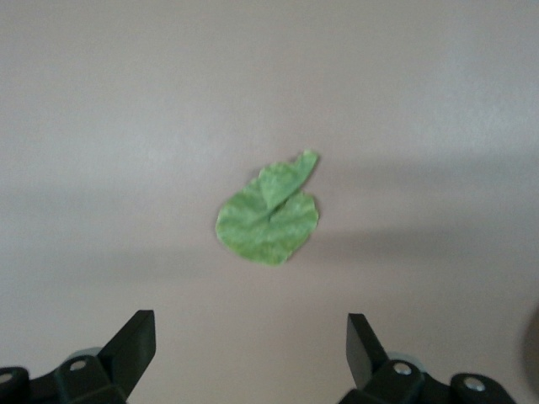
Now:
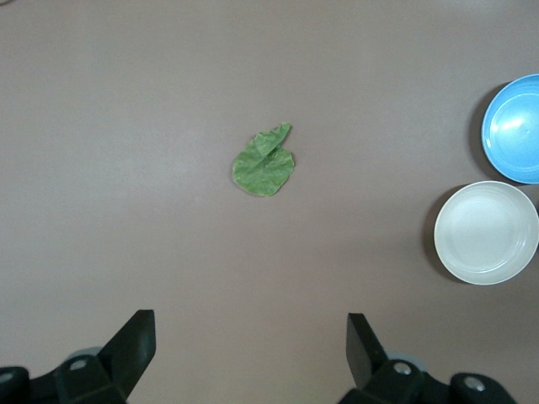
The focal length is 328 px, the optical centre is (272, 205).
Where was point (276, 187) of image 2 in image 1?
[287, 252]
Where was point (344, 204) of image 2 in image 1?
[392, 287]
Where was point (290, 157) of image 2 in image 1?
[311, 206]
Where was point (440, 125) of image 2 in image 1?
out of view
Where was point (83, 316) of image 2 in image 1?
out of view
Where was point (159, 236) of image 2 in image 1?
[101, 308]
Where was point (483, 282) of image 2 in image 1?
out of view
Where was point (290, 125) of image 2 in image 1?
[318, 156]
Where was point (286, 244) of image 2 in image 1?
[295, 340]
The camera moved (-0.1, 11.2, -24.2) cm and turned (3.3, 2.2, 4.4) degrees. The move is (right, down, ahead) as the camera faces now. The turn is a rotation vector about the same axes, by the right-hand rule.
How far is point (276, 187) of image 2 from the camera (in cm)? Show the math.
Same point in image 1: (287, 252)
Lens distortion: small
Corrected for the turn = (287, 252) rotated by (-3.3, -2.2, -4.4) degrees = (279, 271)
Shift in y = 271 − 187 = 84 px
Pixels from centre = 271 − 205 = 66 px
Depth = (focal length × move down − pixels from centre × move ahead) / shift = (328 × 11.2 − 66 × (-24.2)) / 84 = (3673.6 − (-1597.2)) / 84 = 5270.8 / 84 = 62.7 cm
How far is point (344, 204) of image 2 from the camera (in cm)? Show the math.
Same point in image 1: (392, 287)
Lens distortion: small
Corrected for the turn = (392, 287) rotated by (-3.3, -2.2, -4.4) degrees = (386, 297)
Shift in y = 297 − 204 = 93 px
Pixels from centre = 297 − 205 = 92 px
Depth = (focal length × move down − pixels from centre × move ahead) / shift = (328 × 11.2 − 92 × (-24.2)) / 93 = (3673.6 − (-2226.4)) / 93 = 5900 / 93 = 63.4 cm
